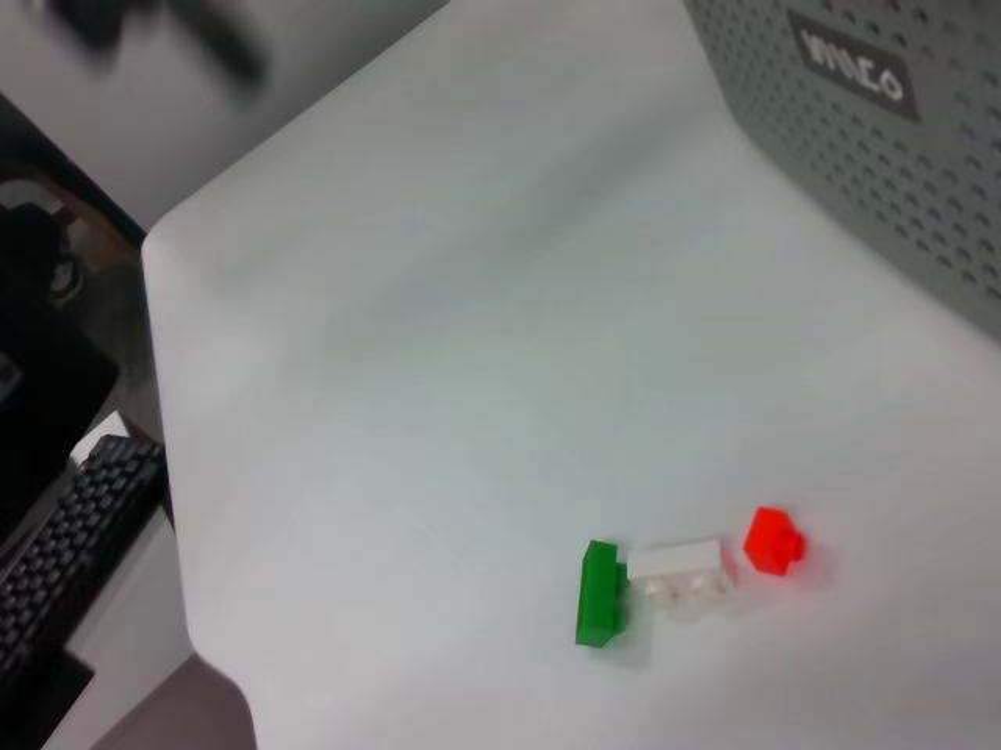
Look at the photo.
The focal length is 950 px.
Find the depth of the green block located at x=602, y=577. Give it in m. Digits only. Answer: 0.314
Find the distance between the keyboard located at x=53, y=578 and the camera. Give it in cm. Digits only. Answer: 80.1
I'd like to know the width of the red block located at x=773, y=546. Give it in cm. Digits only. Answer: 1.7
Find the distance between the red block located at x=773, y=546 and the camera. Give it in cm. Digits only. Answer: 29.2
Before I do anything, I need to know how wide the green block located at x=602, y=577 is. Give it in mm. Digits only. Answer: 14
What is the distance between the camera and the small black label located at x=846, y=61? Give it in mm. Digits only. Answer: 267
